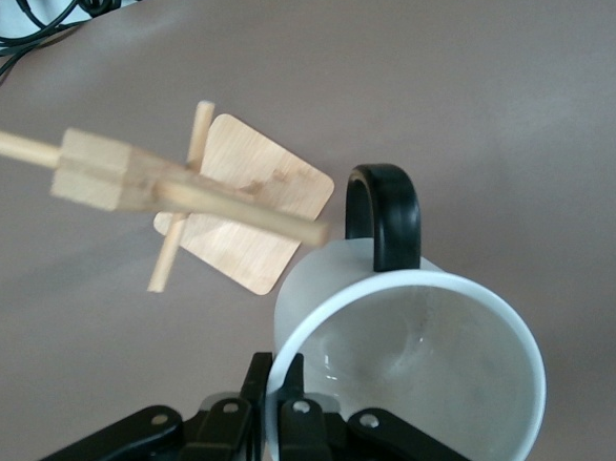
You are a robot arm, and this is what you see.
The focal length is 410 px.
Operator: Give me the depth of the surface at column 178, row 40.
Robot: 18.9 in.
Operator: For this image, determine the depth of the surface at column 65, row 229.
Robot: 19.2 in.
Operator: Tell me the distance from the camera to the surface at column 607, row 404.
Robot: 19.2 in.
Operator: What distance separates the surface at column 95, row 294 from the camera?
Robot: 19.2 in.
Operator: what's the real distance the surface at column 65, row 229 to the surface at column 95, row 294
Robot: 3.4 in.
